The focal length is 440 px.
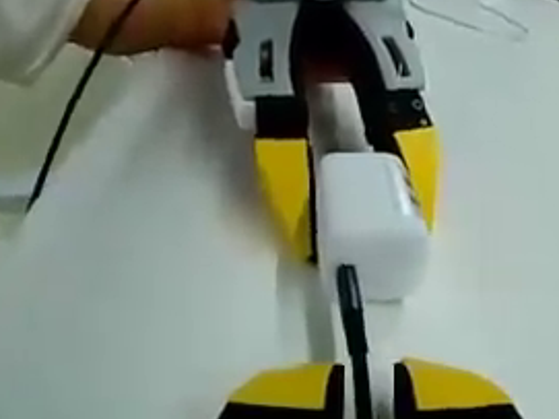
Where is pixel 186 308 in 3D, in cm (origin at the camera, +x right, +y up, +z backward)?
(-3.4, -3.5, -15.0)

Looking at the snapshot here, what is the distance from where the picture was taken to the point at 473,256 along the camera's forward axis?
0.593 feet

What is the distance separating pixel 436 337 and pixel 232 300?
75mm

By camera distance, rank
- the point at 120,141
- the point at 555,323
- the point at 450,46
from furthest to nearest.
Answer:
the point at 450,46, the point at 120,141, the point at 555,323

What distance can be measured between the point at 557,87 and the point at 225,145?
39.2 cm

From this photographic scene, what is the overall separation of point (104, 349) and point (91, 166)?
0.108 metres

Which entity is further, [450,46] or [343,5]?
[450,46]

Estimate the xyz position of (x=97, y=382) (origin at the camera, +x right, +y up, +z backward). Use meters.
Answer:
(-0.060, -0.055, -0.123)

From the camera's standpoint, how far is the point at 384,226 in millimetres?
139

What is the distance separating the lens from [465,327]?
0.150 metres

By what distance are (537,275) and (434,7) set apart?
617 millimetres

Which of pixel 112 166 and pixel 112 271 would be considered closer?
pixel 112 271

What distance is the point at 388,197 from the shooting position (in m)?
0.147

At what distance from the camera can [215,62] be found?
0.329 metres

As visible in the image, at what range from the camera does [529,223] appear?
20.3cm

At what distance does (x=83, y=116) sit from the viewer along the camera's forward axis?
247mm

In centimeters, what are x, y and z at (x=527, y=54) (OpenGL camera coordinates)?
(32.9, 21.0, -49.3)

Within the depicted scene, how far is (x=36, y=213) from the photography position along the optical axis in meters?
0.178

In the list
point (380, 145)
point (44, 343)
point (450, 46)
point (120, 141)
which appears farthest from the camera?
point (450, 46)

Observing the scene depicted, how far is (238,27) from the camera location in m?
0.199

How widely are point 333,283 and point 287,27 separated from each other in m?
0.124

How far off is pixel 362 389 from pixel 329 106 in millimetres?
205

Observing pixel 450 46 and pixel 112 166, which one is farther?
pixel 450 46
